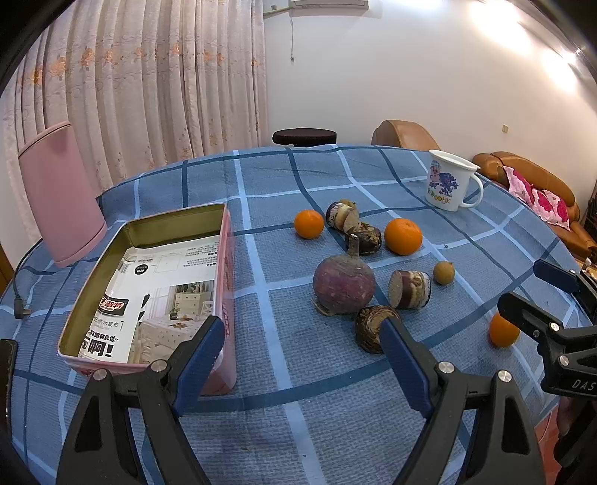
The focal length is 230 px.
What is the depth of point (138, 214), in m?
0.35
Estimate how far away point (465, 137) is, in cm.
188.9
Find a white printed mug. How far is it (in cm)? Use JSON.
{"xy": [450, 172], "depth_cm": 31.3}
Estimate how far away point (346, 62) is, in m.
1.75
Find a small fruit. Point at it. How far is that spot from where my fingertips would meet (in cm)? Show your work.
Where the fingertips would meet: pixel (300, 317), depth ≈ 13.1 cm
Small fruit: pixel (308, 221), depth ≈ 26.3 cm
Ahead = object depth - fingertip depth = 26.3 - 13.1 = 13.2 cm
Right of the fingertips ≈ 0.8 cm
Down from the fingertips ≈ -7.6 cm
Distance = sqrt(ahead^2 + right^2 + down^2) = sqrt(13.2^2 + 0.8^2 + (-7.6)^2) = 15.3 cm
